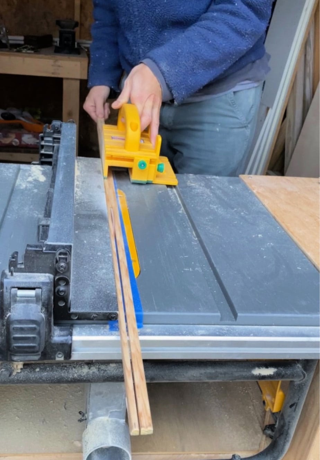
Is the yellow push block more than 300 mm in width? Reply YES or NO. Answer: NO
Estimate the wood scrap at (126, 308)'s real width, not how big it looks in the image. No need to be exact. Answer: A gripper closing on the wood scrap at (126, 308) needs an opening of about 20 mm.
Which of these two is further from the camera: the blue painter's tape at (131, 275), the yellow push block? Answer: As for the blue painter's tape at (131, 275) and the yellow push block, the farther away is the yellow push block.
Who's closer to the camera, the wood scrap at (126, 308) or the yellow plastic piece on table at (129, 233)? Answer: Looking at the wood scrap at (126, 308) and the yellow plastic piece on table at (129, 233), the camera sits closer to the wood scrap.
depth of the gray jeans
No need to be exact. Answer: The depth of the gray jeans is 1595 mm.
